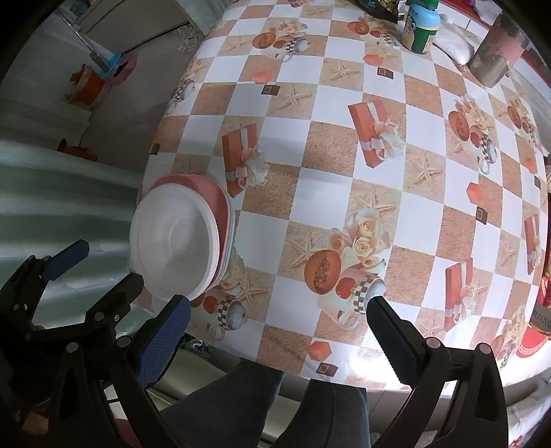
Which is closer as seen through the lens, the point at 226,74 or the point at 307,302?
the point at 307,302

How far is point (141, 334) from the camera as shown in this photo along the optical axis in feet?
0.219

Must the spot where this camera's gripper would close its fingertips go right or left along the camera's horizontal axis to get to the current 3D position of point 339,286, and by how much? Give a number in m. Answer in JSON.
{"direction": "right", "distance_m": 0.069}

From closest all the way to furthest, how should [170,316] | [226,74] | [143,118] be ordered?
[170,316] < [226,74] < [143,118]

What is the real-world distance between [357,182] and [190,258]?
21.7 cm

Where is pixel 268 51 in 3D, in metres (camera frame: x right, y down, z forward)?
(-0.014, -0.296, 0.249)

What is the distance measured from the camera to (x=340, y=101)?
0.228 m

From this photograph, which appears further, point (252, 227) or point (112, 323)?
point (252, 227)

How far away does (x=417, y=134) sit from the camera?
0.207 metres

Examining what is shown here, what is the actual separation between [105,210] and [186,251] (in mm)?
580

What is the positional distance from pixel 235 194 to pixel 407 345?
0.781 feet

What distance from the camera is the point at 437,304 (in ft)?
0.660

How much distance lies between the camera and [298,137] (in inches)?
9.44

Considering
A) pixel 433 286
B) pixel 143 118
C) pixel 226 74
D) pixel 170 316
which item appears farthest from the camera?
pixel 143 118

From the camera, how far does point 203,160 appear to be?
0.267m

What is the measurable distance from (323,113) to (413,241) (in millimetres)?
190

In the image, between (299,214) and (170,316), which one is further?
(299,214)

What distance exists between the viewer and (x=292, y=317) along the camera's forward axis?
0.789ft

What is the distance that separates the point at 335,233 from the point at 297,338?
13.4 centimetres

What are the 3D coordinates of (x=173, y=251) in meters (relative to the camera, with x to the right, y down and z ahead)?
(-0.133, 0.021, 0.250)

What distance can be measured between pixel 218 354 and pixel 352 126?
954 mm

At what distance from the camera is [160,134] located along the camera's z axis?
280 mm

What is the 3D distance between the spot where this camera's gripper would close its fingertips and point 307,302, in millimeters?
121

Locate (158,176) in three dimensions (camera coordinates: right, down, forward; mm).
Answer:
(-181, -89, 279)

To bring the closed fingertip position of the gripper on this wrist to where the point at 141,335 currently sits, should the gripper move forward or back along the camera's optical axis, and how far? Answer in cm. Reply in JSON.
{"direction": "back", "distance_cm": 6.3}

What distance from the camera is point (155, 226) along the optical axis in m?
0.235

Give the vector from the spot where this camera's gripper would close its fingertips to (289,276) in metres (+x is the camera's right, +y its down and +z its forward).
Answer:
(0.013, 0.012, 0.113)
